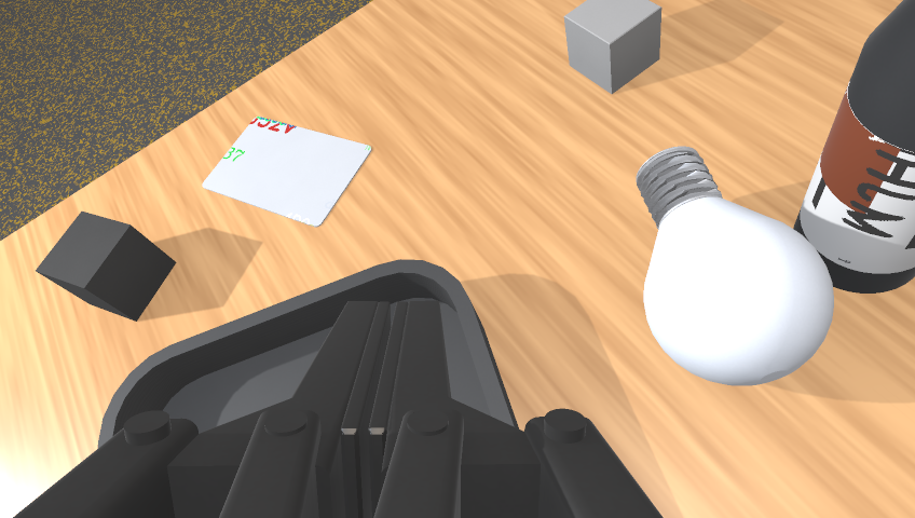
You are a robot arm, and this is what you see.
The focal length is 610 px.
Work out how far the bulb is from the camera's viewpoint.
18.1cm
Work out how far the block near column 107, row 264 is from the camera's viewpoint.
28.1cm
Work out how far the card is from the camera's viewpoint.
33.0cm
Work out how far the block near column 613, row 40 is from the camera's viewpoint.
27.7cm
